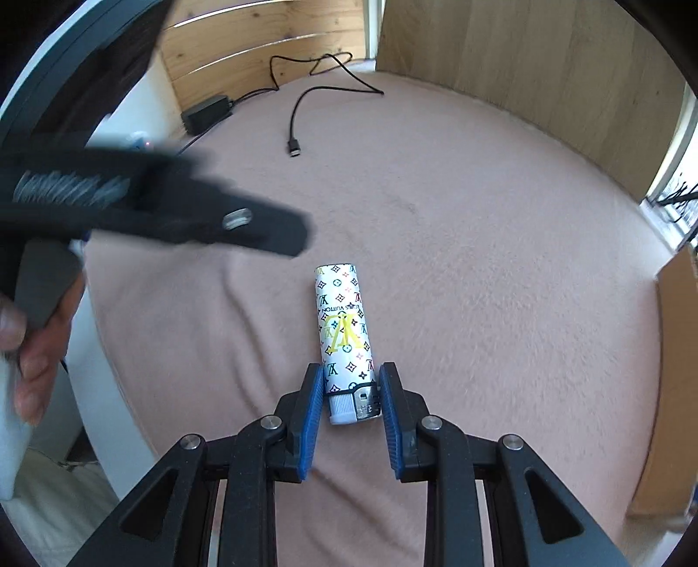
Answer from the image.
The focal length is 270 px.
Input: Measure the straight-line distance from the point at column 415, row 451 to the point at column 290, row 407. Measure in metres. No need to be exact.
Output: ~0.04 metres
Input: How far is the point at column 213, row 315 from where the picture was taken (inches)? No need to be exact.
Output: The point at column 213, row 315 sits about 6 inches away.
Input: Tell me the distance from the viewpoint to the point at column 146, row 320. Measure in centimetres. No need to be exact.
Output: About 15 centimetres.
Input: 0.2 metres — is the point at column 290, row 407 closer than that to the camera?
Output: Yes.
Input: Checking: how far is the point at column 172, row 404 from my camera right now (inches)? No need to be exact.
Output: Maybe 5 inches.
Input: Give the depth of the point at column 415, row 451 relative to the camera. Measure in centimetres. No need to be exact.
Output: It's about 6 centimetres away.
